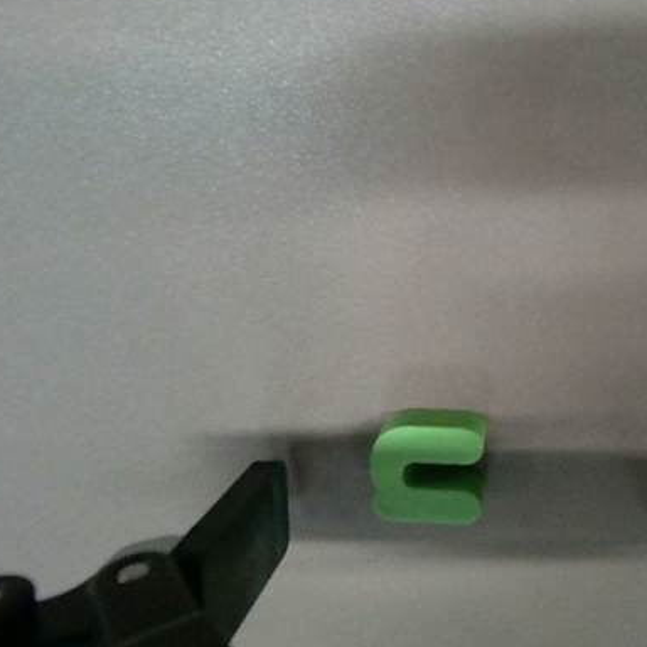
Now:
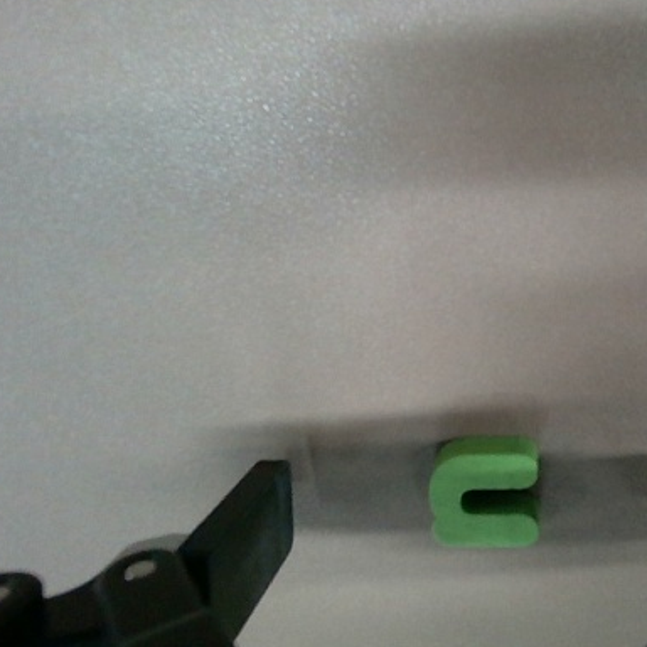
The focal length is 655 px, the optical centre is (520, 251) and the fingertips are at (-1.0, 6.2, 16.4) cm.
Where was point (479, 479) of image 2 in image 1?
[422, 451]
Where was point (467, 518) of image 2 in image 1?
[409, 492]
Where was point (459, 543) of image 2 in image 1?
[399, 517]
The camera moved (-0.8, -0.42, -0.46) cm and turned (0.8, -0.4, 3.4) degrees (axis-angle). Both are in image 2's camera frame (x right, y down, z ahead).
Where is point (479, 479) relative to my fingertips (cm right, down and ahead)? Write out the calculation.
Same point in image 1: (422, 451)
Lens distortion: small
Without the rotation = (422, 451) rotated by (-0.8, 0.4, -3.4) degrees = (439, 466)
Disparity in x = 439 - 479 = -40 px
Pixels from centre = 439 - 520 = -81 px
Depth = (focal length * move right - pixels from centre * move ahead) / disparity = (655 * (-0.8) - (-81) * (-0.46)) / (-40) = (-524 - 37.26) / (-40) = -561.26 / (-40) = 14.0 cm
Right of the camera = (x - centre x) * depth / focal length = (479 - 520) * 14.0 / 655 = -0.9 cm
Down from the camera = (y - centre y) * depth / focal length = (479 - 251) * 14.0 / 655 = 4.9 cm
From the fingertips = (right, down, depth) - fingertips = (-0.9, 4.9, 14.0) - (-1.0, 6.2, 16.4) = (0.1, -1.3, -2.4) cm
Would the fingertips close on that exact spot? maybe
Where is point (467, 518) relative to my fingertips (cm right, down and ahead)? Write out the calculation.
Same point in image 1: (409, 492)
Lens distortion: small
Without the rotation = (409, 492) rotated by (-0.8, 0.4, -3.4) degrees = (428, 508)
Disparity in x = 428 - 467 = -39 px
Pixels from centre = 428 - 520 = -92 px
Depth = (focal length * move right - pixels from centre * move ahead) / disparity = (655 * (-0.8) - (-92) * (-0.46)) / (-39) = (-524 - 42.32) / (-39) = -566.32 / (-39) = 14.5 cm
Right of the camera = (x - centre x) * depth / focal length = (467 - 520) * 14.5 / 655 = -1.2 cm
Down from the camera = (y - centre y) * depth / focal length = (518 - 251) * 14.5 / 655 = 5.9 cm
From the fingertips = (right, down, depth) - fingertips = (-1.2, 5.9, 14.5) - (-1.0, 6.2, 16.4) = (-0.2, -0.3, -1.9) cm
Would the fingertips close on that exact spot? yes
